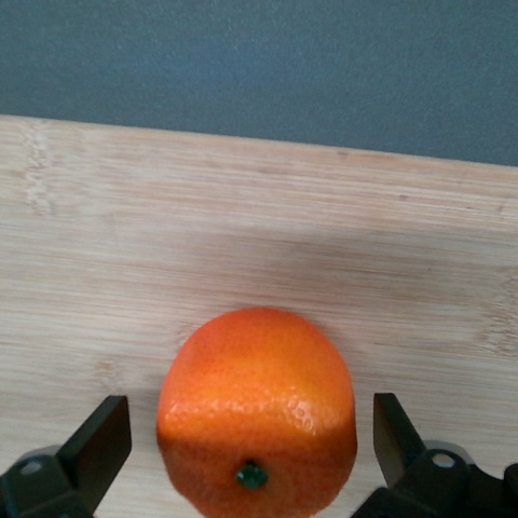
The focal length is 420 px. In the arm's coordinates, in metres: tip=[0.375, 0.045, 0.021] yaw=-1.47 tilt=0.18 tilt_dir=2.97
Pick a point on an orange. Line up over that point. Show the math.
Orange: pixel (256, 420)
Going straight down, the gripper lands at: (253, 421)
Offset right in the image ≈ 0.006 m
Offset up in the image ≈ 0.029 m
Image right, in the arm's axes = (cos(yaw), sin(yaw)) = (cos(-1.47), sin(-1.47)) = (0.101, -0.995)
Image up, in the arm's axes = (-sin(yaw), cos(yaw)) = (0.995, 0.101)
Move = offset right × image right + offset up × image up = 0.006 × (0.101, -0.995) + 0.029 × (0.995, 0.101) = (0.029, -0.003) m
New position = tip + move = (0.375, 0.045) + (0.029, -0.003) = (0.404, 0.042) m
Distance to move = √(0.029² + (-0.003)²) = 0.029 m
Lined up already (within 0.02 m)? 0.029 ≥ 0.02, so no
